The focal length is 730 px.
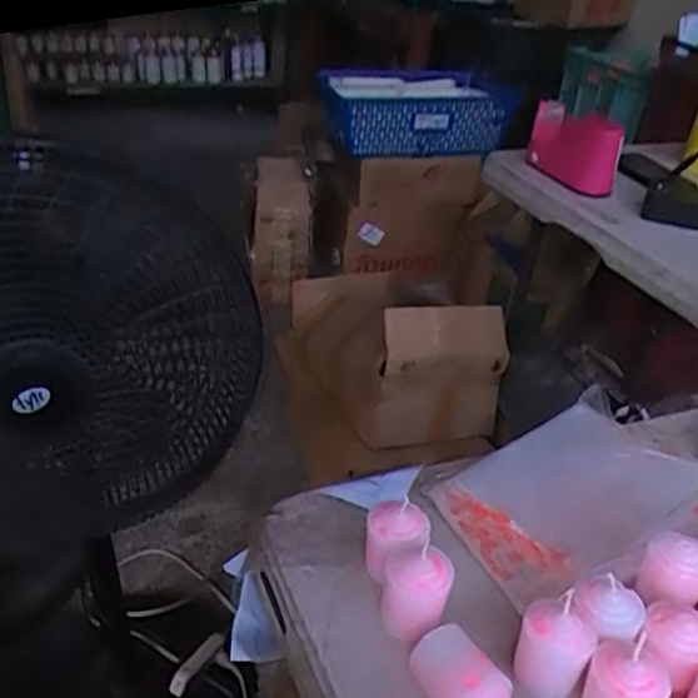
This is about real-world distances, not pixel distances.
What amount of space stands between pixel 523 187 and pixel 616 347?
60.8 centimetres

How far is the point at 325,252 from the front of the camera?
91.68 inches

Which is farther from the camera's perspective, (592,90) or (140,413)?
(592,90)

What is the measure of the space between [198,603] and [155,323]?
0.71m

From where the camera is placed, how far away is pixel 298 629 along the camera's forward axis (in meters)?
0.43

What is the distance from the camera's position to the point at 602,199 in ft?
3.71

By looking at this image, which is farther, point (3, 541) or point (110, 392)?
point (3, 541)

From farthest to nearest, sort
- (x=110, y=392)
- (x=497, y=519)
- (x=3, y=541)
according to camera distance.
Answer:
(x=3, y=541), (x=110, y=392), (x=497, y=519)

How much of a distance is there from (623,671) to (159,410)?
0.48 m

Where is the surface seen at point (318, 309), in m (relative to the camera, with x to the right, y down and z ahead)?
(-0.072, -0.093, 1.730)

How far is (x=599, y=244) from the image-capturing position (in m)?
1.04

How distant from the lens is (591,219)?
1065mm

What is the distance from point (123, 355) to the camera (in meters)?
0.77

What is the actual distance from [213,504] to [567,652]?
4.149 ft

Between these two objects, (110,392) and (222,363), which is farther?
(222,363)

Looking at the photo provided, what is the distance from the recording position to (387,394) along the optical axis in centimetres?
134.9

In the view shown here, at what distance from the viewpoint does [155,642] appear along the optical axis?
3.954 ft

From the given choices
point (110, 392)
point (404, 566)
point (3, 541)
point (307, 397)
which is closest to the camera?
point (404, 566)

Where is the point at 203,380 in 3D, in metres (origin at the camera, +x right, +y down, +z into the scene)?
(-0.154, 0.034, 0.777)

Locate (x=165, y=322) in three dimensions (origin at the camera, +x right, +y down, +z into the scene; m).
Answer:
(-0.186, -0.027, 0.746)

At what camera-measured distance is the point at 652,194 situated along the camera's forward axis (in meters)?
1.10

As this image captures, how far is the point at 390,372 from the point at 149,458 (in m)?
0.64

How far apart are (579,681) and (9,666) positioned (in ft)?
3.52
